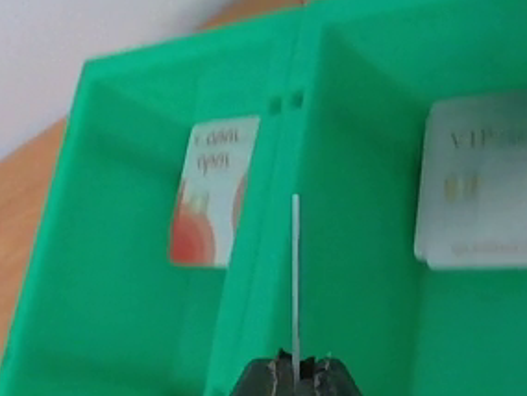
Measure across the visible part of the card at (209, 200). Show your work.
Actual size ≈ 6.4 cm
Edge pixels: (197, 266), (225, 120)
Apparent size = √((225 − 197)² + (266 − 120)²) = 149 px
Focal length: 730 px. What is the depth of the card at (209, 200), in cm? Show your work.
Depth = focal length × actual size ÷ apparent size = 730 × 6.4 ÷ 149 = 31.4 cm
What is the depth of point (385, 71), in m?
0.246
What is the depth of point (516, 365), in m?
0.226
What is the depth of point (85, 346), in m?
0.290
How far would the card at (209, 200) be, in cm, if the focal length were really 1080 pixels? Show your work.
Depth = focal length × actual size ÷ apparent size = 1080 × 6.4 ÷ 149 = 46.4 cm
